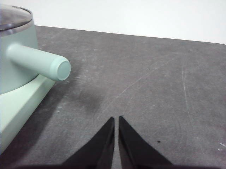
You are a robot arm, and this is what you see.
- would 6 centimetres of forward travel leave the gripper short of the steamer near (15, 60)
True or false?
= true
- sideways move needed to align with the steamer near (15, 60) in cm?
= 13.1 to the left
- Q: Based on the wrist camera image, which vertical direction must the end effector shift to point directly at the steamer near (15, 60)?
= up
